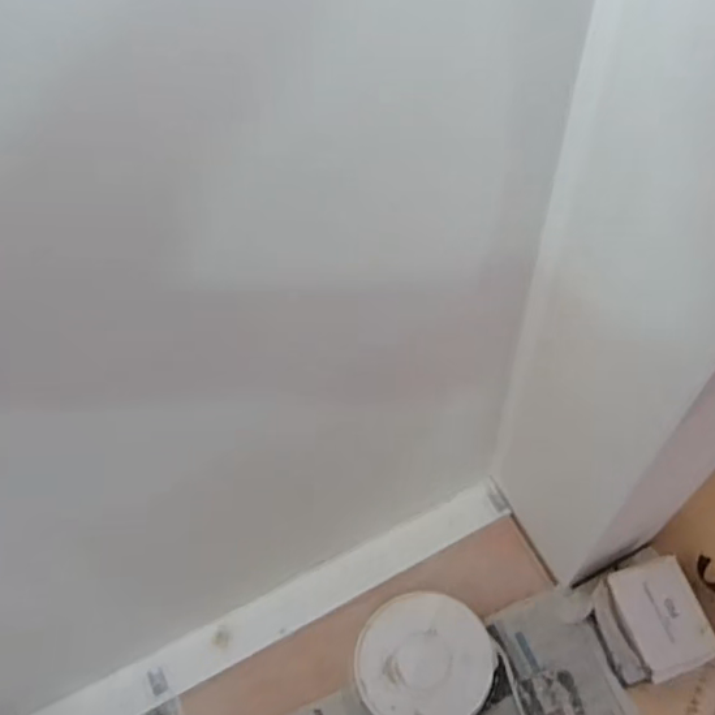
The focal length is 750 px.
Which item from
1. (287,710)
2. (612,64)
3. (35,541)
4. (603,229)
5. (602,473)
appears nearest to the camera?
(612,64)

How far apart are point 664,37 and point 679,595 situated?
2.174 ft

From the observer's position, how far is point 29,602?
827mm

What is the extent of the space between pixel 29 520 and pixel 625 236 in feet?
2.128

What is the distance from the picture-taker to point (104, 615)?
0.898m

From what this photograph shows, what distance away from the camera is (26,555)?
81.2 cm

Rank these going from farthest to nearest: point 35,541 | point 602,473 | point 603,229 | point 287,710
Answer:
point 287,710 → point 35,541 → point 602,473 → point 603,229

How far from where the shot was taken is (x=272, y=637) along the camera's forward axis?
0.994 meters

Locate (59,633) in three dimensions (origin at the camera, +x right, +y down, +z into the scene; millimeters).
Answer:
(-338, 317, 863)

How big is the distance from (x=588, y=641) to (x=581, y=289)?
0.536 metres

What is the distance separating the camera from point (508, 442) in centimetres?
93.1

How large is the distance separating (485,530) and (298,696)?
13.13 inches

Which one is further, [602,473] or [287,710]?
[287,710]

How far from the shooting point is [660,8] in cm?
41.7

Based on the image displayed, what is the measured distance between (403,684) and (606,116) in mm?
702

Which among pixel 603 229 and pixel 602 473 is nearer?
pixel 603 229

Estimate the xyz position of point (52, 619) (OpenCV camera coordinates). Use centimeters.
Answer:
(-34.1, 29.7, 85.5)

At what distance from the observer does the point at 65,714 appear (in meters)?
0.907

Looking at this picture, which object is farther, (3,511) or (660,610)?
(660,610)

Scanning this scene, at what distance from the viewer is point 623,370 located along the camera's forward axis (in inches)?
23.75

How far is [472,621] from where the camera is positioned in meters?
0.936

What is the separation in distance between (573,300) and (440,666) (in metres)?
0.521

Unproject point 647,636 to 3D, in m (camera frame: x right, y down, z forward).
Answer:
(0.340, 0.326, 0.840)
